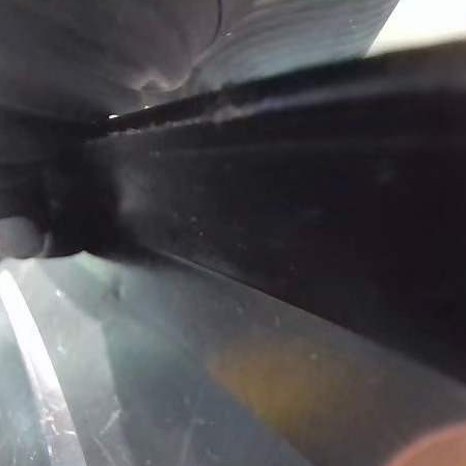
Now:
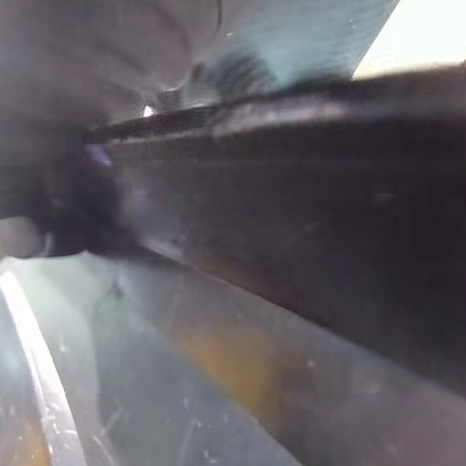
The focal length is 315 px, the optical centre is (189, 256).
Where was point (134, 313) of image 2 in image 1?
moved
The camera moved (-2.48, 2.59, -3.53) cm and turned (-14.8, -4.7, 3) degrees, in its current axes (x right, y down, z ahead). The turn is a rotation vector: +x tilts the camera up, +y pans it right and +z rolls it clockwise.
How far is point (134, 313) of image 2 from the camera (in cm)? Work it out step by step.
Match in image 1: it moved, so can't triangulate
Estimated depth ≈ 10.6 cm
